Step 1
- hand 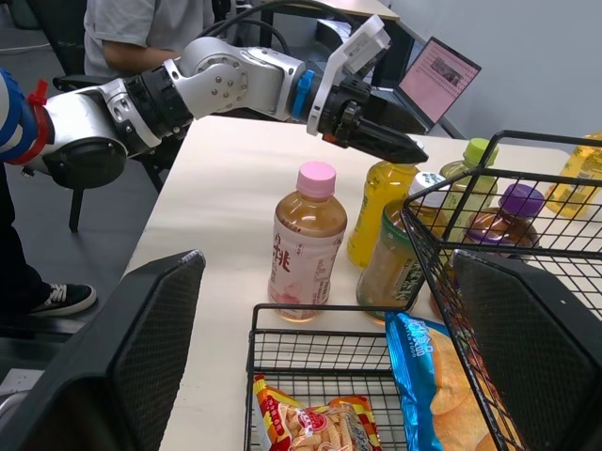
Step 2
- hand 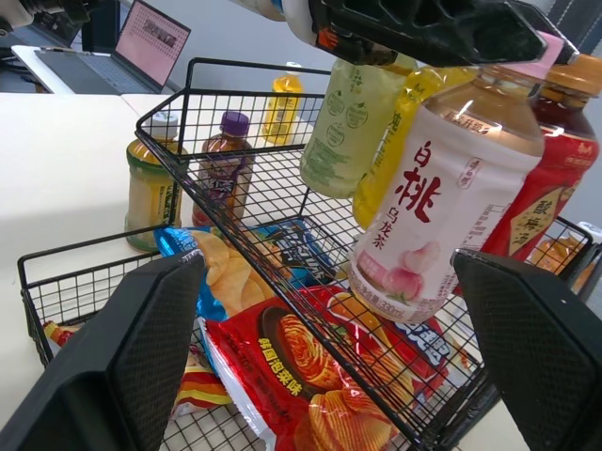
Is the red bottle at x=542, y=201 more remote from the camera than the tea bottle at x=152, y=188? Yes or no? No
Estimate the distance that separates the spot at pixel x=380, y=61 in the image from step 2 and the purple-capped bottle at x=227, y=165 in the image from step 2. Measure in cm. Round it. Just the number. 22
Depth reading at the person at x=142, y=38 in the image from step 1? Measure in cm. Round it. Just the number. 90
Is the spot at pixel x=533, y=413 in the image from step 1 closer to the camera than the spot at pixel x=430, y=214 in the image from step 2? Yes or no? Yes
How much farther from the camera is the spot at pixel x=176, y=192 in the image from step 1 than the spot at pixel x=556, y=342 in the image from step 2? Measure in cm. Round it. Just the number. 41
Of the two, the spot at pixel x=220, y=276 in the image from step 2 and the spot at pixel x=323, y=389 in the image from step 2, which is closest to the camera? spot at pixel x=323, y=389 in the image from step 2
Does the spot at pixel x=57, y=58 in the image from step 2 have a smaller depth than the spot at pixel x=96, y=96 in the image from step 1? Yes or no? No
